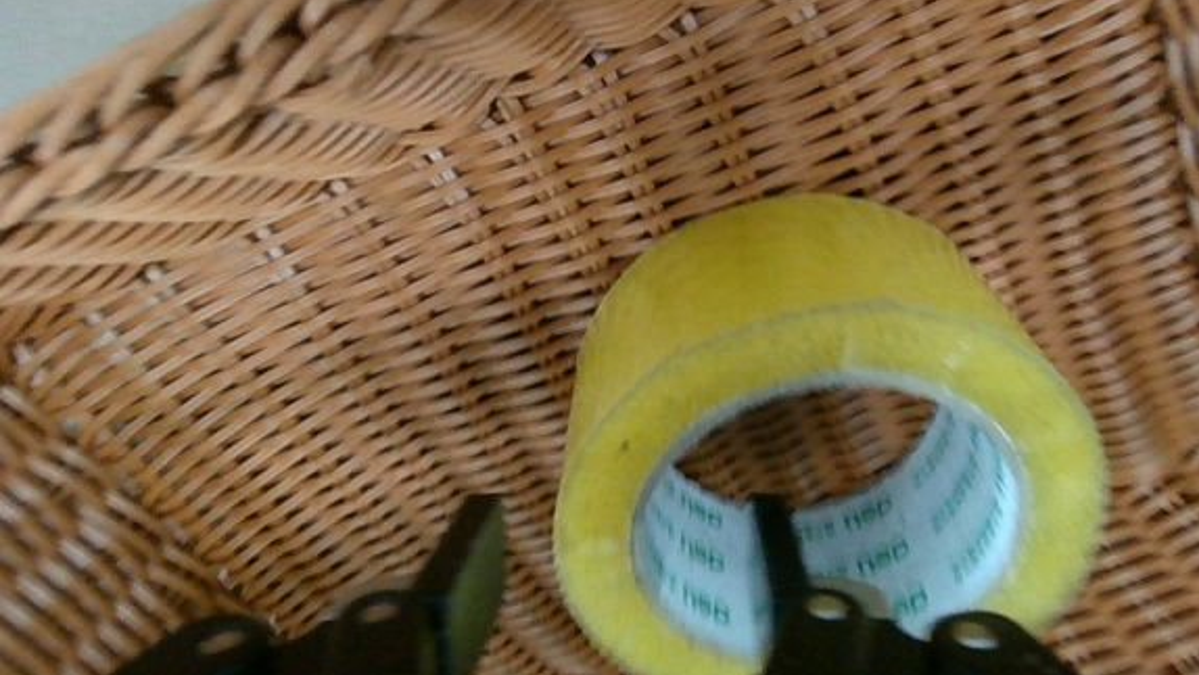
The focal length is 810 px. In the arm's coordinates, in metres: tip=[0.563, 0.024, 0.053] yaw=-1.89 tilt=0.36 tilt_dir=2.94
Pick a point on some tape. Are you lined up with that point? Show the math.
Tape: pixel (836, 329)
Going straight down, the gripper lands at: (624, 536)
Error right in the picture ≈ 0.040 m
Error up in the picture ≈ 0.049 m
Picture right, in the arm's axes = (cos(yaw), sin(yaw)) = (cos(-1.89), sin(-1.89)) = (-0.314, -0.949)
Picture up, in the arm's axes = (-sin(yaw), cos(yaw)) = (0.949, -0.314)
Move = error right × picture right + error up × picture up = 0.040 × (-0.314, -0.949) + 0.049 × (0.949, -0.314) = (0.034, -0.053) m
Goal = tip + move = (0.563, 0.024) + (0.034, -0.053) = (0.597, -0.029) m
Length of the move = √(0.034² + (-0.053)²) = 0.063 m
Lined up (within 0.02 m)? 0.063 ≥ 0.02, so no
